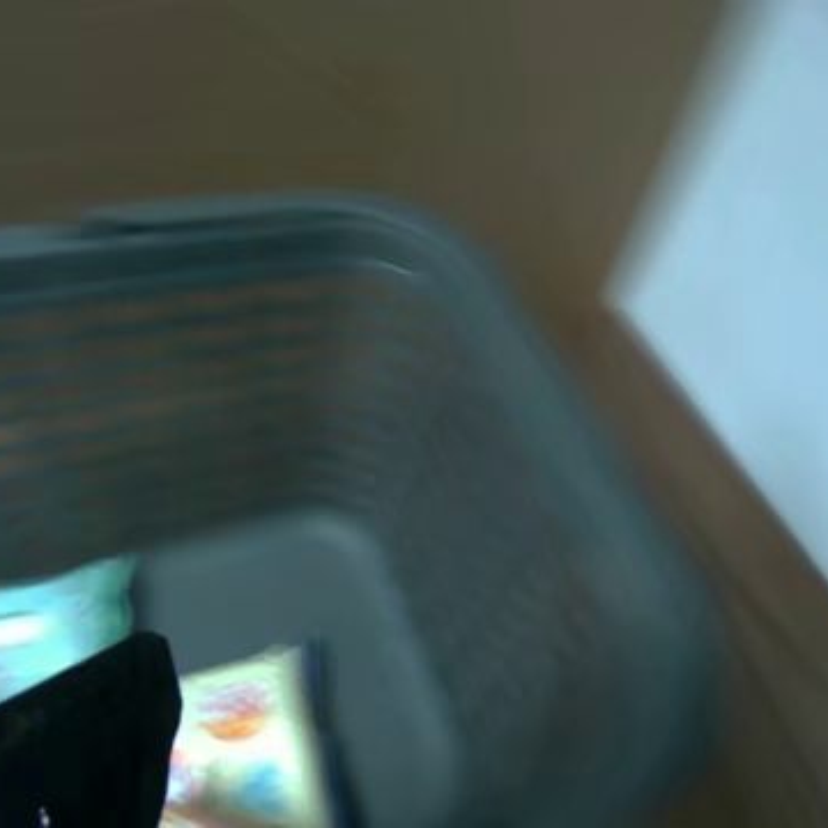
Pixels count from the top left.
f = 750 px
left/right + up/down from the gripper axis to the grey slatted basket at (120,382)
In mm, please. left by 209 millimetres and down by 81 millimetres
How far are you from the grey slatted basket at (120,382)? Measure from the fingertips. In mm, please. ~358 millimetres
